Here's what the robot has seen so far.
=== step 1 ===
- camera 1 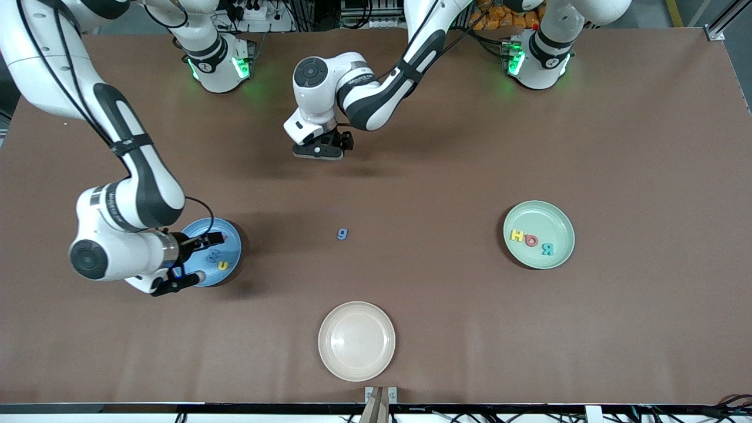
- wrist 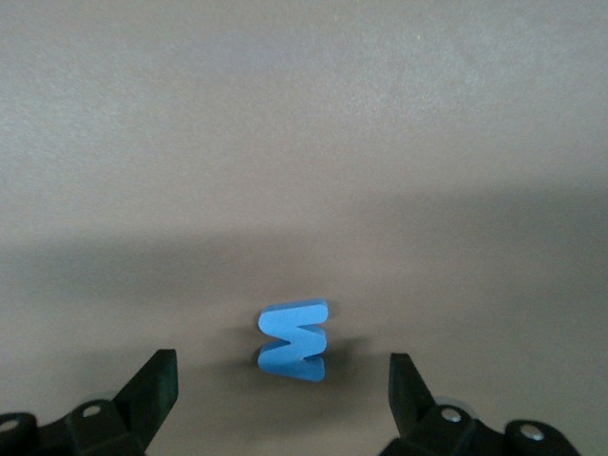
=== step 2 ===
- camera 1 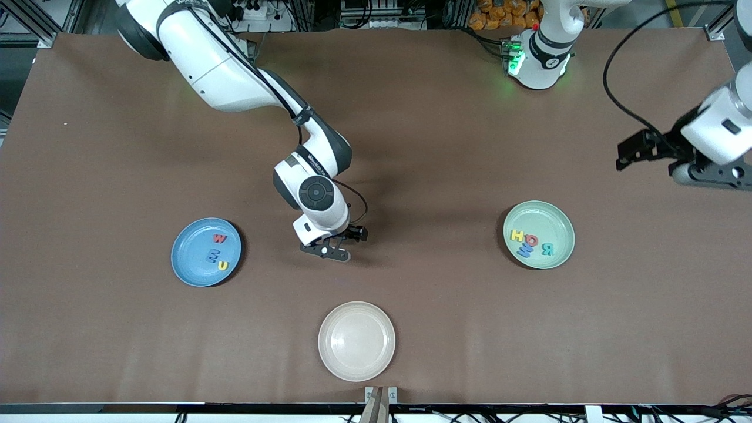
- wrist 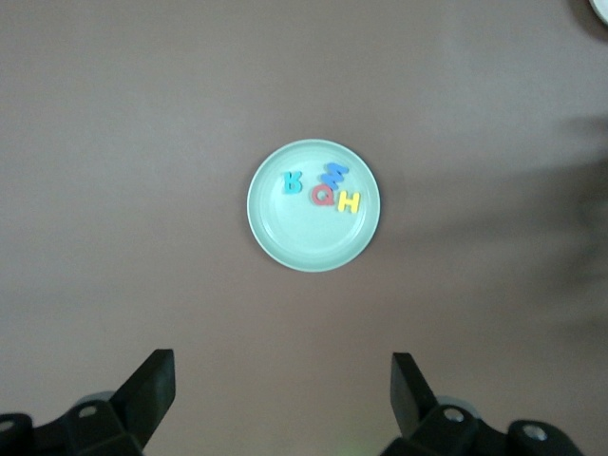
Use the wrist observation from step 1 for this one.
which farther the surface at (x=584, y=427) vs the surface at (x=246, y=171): The surface at (x=584, y=427)
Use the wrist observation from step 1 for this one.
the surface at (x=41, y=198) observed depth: 16.1 centimeters
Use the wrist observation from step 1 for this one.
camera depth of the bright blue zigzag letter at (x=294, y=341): 16.9 centimeters
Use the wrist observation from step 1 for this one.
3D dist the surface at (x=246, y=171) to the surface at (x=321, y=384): 10.9 centimeters
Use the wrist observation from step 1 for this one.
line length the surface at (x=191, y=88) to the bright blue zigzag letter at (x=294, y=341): 12.0 centimeters
